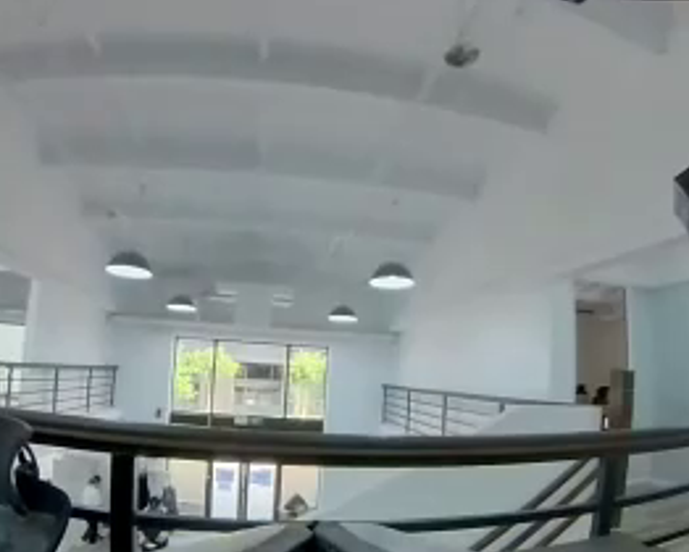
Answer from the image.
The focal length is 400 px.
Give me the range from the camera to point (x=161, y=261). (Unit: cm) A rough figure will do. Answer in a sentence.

Point (x=161, y=261) appears at a camera distance of 691 cm.

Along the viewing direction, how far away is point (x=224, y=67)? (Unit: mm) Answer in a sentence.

Looking through the camera, point (x=224, y=67) is about 3263 mm away.

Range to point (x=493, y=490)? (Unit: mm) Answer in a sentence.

The camera sees point (x=493, y=490) at a depth of 2527 mm.

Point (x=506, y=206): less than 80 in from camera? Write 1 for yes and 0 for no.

0

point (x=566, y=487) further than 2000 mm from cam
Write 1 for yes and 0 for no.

1

